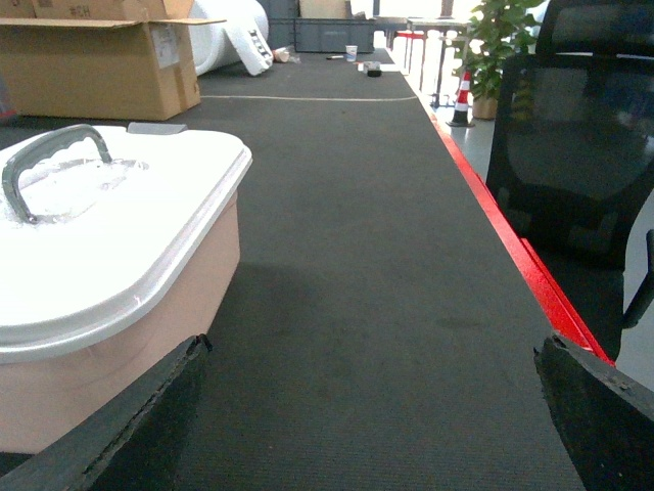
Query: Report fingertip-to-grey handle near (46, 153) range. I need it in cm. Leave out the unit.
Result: 34.4
